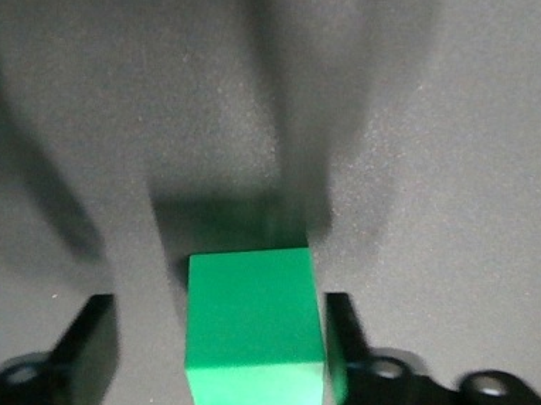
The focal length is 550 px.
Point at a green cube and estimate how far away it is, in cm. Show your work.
Location: (254, 332)
Opposite edges: (187, 340), (321, 332)
Apparent size = sqrt((321 - 187)**2 + (340 - 332)**2) = 134 px
Actual size ~ 3.4 cm
Depth = focal length * actual size / apparent size = 550 * 3.4 / 134 = 14.0 cm
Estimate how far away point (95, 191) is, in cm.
13.9
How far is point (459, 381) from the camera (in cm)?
11.1
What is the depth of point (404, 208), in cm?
15.0
